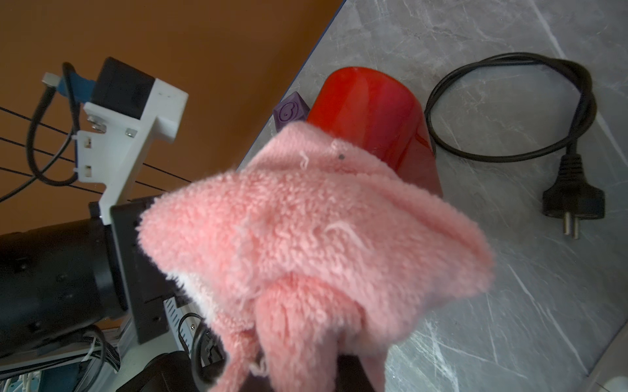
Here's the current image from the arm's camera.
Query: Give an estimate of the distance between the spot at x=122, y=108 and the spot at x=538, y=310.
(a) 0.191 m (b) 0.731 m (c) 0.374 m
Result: (c)
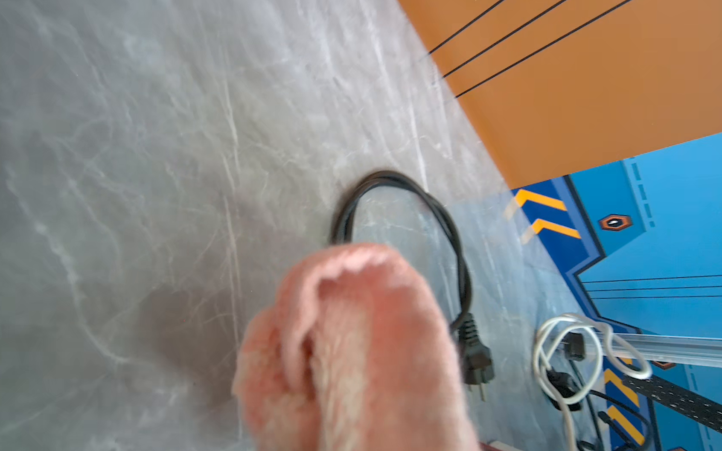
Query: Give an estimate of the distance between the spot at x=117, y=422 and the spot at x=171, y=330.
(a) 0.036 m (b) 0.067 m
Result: (a)
